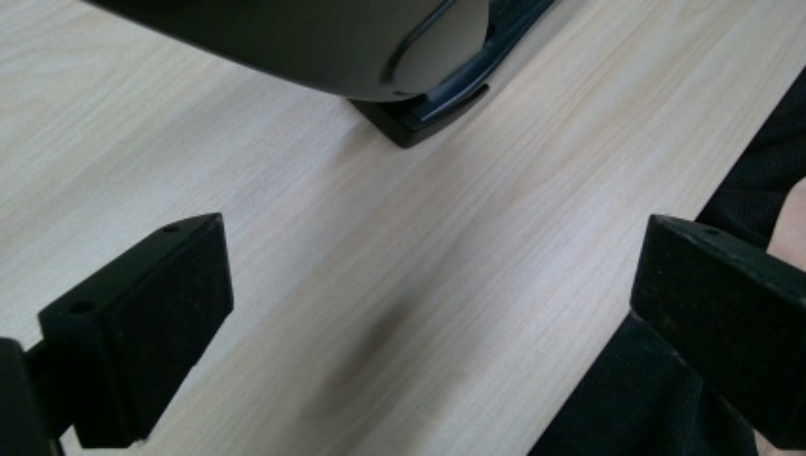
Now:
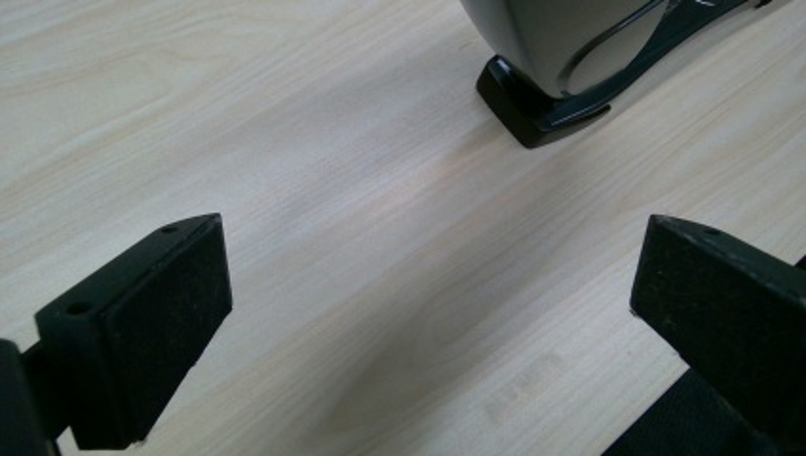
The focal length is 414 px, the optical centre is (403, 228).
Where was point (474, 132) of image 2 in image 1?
[343, 140]
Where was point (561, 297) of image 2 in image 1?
[460, 306]
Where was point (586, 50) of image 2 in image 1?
[398, 54]
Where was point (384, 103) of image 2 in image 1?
[237, 126]
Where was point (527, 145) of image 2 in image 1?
[403, 145]
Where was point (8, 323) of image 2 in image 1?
out of view
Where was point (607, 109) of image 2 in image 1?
[484, 89]
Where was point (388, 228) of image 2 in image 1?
[260, 270]
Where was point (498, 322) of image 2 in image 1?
[395, 348]
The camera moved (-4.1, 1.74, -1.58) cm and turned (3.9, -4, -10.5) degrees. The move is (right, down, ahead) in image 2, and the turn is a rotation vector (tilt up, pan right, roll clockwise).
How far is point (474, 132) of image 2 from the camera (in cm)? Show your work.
Match in image 1: (343, 140)
Lens distortion: small
Corrected for the turn = (343, 140) rotated by (-3.9, 4, 10.5) degrees = (387, 163)
Disparity in x = 387 - 474 = -87 px
Pixels from centre = 387 - 403 = -16 px
Depth = (focal length * move right - pixels from centre * move ahead) / disparity = (414 * (-4.1) - (-16) * (-1.58)) / (-87) = (-1697.4 - 25.28) / (-87) = -1722.68 / (-87) = 19.8 cm
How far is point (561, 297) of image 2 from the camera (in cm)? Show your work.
Match in image 1: (460, 306)
Lens distortion: small
Corrected for the turn = (460, 306) rotated by (-3.9, 4, 10.5) degrees = (473, 349)
Disparity in x = 473 - 561 = -88 px
Pixels from centre = 473 - 403 = 70 px
Depth = (focal length * move right - pixels from centre * move ahead) / disparity = (414 * (-4.1) - 70 * (-1.58)) / (-88) = (-1697.4 - (-110.6)) / (-88) = -1586.8 / (-88) = 18.0 cm
